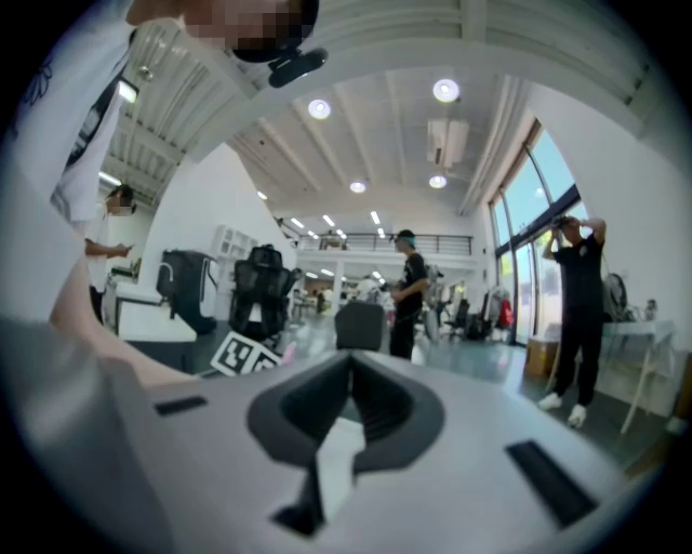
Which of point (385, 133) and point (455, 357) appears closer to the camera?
point (455, 357)

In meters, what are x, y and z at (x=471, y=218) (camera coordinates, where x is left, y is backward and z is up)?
(-4.673, -5.301, 2.078)

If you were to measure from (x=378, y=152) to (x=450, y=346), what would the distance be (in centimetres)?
652.5

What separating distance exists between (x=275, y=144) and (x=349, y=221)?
4472mm

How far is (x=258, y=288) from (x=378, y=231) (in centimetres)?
634.3

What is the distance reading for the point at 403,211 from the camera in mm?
6245

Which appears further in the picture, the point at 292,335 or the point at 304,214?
the point at 304,214

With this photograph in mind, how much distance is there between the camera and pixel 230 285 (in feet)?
9.739

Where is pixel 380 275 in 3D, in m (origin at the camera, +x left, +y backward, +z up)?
(-1.278, -7.284, -0.183)

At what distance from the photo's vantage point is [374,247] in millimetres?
6423

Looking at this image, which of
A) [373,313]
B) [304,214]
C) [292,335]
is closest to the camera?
[373,313]

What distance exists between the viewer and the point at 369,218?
7.073 m

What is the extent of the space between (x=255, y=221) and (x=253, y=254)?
303.6 cm

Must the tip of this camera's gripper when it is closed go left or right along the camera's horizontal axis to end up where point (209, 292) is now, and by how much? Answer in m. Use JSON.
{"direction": "left", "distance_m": 1.855}

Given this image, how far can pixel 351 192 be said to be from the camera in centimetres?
698.9

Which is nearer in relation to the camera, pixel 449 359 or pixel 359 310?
pixel 359 310

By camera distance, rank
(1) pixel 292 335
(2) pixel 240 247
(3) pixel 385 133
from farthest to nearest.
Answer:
(3) pixel 385 133, (2) pixel 240 247, (1) pixel 292 335

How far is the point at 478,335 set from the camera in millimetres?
3754

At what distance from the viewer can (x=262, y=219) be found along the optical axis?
3925 mm

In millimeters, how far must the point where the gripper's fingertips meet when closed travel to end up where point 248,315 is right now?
1510

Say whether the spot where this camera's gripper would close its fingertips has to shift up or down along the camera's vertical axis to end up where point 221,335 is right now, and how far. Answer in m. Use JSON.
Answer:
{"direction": "down", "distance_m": 0.823}

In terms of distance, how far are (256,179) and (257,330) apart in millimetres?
7917

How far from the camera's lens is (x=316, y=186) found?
7126mm

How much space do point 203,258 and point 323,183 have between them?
695.5 cm

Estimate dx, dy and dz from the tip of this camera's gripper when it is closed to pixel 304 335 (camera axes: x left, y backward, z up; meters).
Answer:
(0.919, -2.847, -1.204)

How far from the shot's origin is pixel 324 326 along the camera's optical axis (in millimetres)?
4325

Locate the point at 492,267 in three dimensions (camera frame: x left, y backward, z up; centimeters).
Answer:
(-435.3, -409.2, 10.9)
